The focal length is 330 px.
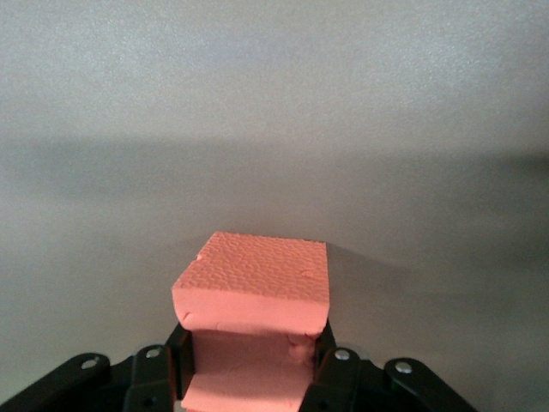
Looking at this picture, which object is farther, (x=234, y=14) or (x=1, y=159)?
(x=1, y=159)

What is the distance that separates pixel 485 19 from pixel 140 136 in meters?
0.164

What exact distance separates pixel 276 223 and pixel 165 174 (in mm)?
62

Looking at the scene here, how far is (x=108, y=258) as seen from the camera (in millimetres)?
188

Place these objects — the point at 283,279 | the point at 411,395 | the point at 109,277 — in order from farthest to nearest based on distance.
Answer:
the point at 109,277, the point at 283,279, the point at 411,395

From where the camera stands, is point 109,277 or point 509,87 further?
point 109,277

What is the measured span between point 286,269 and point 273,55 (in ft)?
0.313

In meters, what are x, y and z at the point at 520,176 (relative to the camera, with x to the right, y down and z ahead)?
(0.113, -0.016, 0.154)

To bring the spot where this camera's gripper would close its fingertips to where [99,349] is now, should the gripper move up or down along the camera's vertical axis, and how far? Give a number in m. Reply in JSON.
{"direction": "down", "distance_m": 0.026}

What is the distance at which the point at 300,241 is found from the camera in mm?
174

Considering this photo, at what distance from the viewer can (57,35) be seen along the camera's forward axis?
15.6 cm

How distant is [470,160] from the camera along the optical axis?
0.154 metres

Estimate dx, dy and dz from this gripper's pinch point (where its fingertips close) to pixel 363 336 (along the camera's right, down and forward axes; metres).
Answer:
(0.059, 0.009, 0.022)

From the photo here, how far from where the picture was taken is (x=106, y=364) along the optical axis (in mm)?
108

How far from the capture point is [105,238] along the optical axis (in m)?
0.184

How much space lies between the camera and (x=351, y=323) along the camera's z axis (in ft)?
0.605

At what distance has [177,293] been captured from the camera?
12.9 cm

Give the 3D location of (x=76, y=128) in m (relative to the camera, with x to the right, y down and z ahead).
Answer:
(-0.102, -0.041, 0.168)

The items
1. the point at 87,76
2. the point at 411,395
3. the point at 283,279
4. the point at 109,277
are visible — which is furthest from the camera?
the point at 109,277

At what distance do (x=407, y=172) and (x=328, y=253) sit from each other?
5.7cm

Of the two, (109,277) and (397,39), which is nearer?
(397,39)

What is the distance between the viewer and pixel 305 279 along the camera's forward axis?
14.0cm

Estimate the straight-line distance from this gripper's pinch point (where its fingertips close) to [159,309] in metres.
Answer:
0.066

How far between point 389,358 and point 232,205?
12.4cm

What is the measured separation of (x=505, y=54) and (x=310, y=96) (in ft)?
0.275

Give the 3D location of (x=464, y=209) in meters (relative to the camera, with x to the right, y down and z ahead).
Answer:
(0.091, 0.000, 0.161)

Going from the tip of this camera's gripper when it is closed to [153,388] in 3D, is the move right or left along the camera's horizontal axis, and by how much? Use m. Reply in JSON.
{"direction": "left", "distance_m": 0.023}
